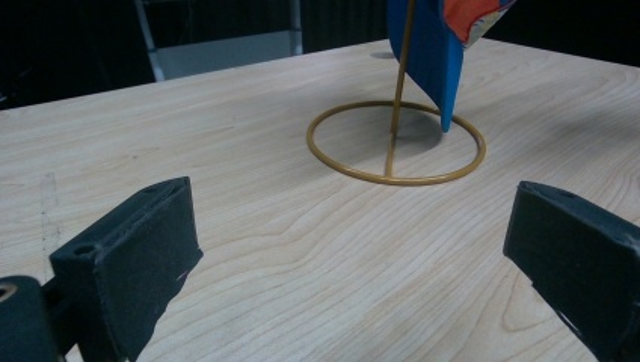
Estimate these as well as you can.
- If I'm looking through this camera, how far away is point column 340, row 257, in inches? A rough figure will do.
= 7
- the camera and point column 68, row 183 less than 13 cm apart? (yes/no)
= no
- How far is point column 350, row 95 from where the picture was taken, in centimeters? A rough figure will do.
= 39
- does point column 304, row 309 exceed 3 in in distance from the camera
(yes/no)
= yes
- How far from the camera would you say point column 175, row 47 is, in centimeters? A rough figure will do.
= 152
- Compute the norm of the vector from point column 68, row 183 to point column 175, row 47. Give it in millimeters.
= 1493
